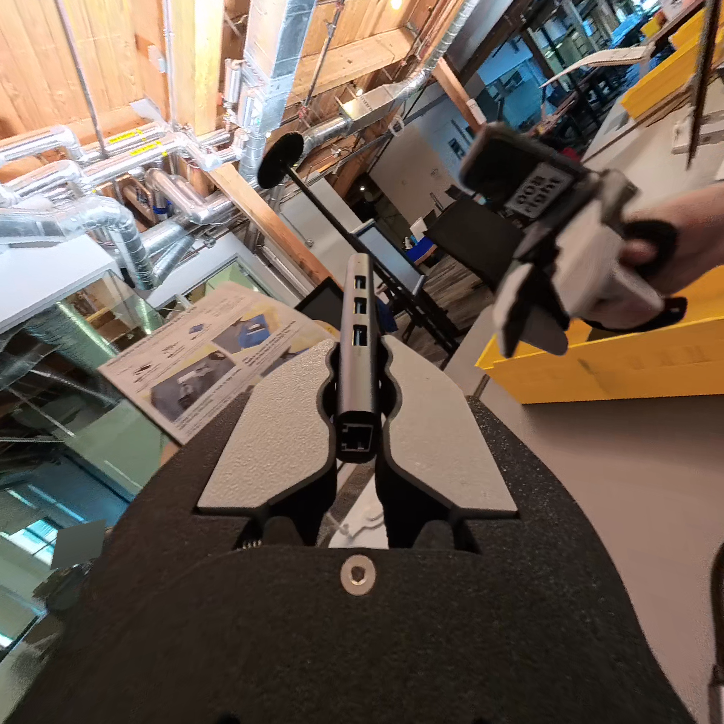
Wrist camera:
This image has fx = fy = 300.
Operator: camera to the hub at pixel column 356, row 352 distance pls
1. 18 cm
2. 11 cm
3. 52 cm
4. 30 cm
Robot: 2
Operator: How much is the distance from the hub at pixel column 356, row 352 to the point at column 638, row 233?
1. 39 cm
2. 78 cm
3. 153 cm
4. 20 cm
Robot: 4
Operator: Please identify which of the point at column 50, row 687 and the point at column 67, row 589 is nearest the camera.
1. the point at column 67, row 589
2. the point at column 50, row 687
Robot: 2
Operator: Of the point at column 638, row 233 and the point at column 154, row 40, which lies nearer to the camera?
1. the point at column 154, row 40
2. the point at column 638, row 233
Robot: 2
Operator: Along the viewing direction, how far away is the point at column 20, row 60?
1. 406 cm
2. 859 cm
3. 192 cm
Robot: 3
